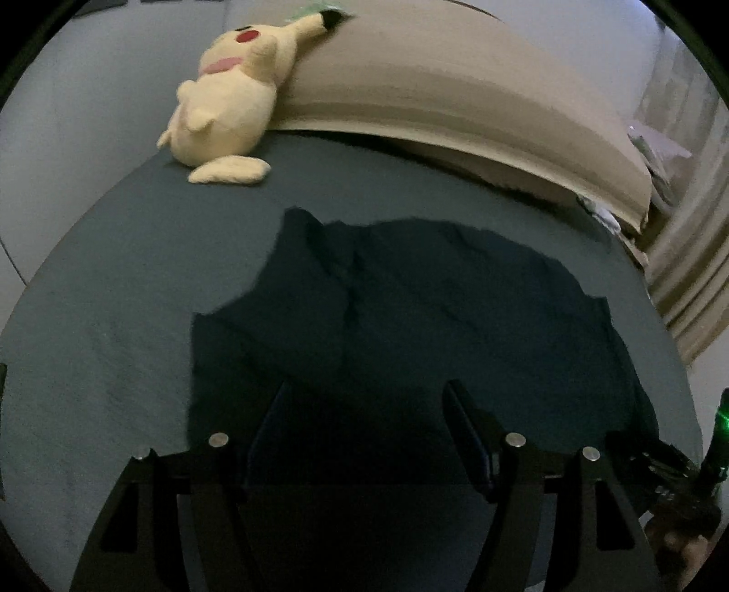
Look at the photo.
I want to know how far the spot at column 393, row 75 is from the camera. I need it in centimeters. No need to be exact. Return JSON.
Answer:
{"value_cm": 38}
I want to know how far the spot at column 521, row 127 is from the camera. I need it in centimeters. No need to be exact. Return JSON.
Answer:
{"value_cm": 40}
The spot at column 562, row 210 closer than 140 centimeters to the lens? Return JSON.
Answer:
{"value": true}
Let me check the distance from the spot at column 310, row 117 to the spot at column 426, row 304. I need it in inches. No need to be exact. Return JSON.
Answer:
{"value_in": 19}
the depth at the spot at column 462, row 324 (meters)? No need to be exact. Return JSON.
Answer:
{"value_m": 0.23}
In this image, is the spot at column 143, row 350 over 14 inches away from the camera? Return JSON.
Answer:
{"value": false}
